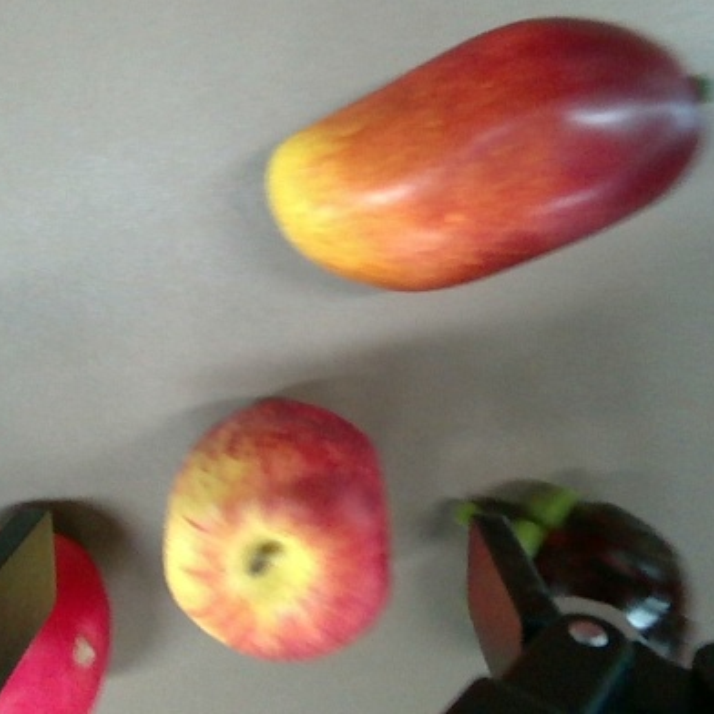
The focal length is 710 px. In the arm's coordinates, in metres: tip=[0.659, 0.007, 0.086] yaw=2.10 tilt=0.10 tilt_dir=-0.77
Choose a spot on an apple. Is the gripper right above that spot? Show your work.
Apple: pixel (275, 514)
Where the gripper would land: (277, 500)
Error right in the picture ≈ -0.001 m
Error up in the picture ≈ -0.003 m
Picture right, in the arm's axes = (cos(yaw), sin(yaw)) = (cos(2.10), sin(2.10)) = (-0.505, 0.863)
Picture up, in the arm's axes = (-sin(yaw), cos(yaw)) = (-0.863, -0.505)
Move = error right * picture right + error up * picture up = -0.001 * (-0.505, 0.863) + (-0.003) * (-0.863, -0.505) = (0.003, 0.001) m
New position = tip + move = (0.659, 0.007) + (0.003, 0.001) = (0.662, 0.008) m
Distance to move = sqrt(0.003^2 + 0.001^2) = 0.003 m
Lined up (within 0.02 m)? 0.003 < 0.02, so yes
